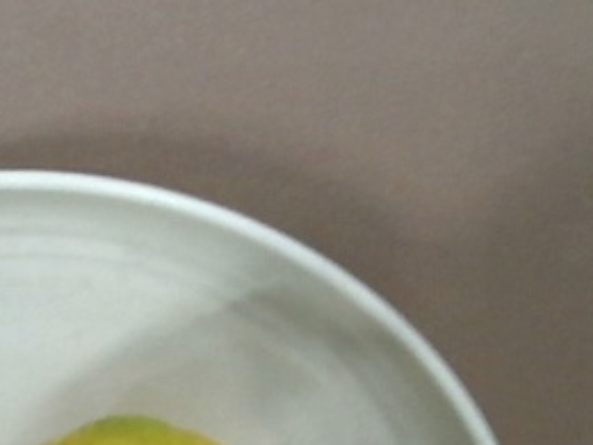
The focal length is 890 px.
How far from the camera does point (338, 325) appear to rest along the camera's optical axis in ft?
0.53

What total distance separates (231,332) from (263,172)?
0.098ft

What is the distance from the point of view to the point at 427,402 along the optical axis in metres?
0.17

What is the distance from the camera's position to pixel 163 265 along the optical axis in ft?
0.52

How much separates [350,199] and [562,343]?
0.170ft

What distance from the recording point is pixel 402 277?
167 mm

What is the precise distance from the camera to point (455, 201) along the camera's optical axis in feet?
0.54

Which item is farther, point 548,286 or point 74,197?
point 548,286

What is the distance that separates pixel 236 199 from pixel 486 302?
5.2 cm

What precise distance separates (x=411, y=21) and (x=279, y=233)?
0.04 meters

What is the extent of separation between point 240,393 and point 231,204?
0.04 metres

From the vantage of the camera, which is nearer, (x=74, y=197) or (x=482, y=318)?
(x=74, y=197)

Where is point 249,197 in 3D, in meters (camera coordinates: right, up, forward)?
(-0.009, 0.004, 0.161)

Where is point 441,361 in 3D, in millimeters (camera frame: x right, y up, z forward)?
(26, -26, 163)

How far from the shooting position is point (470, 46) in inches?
6.23

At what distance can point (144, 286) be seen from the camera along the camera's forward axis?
0.16 m

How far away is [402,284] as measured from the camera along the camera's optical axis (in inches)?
6.61

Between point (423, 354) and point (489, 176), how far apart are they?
3.4cm

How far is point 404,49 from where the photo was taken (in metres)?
0.16

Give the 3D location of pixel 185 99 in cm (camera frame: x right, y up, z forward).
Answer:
(-1.9, 2.1, 15.4)
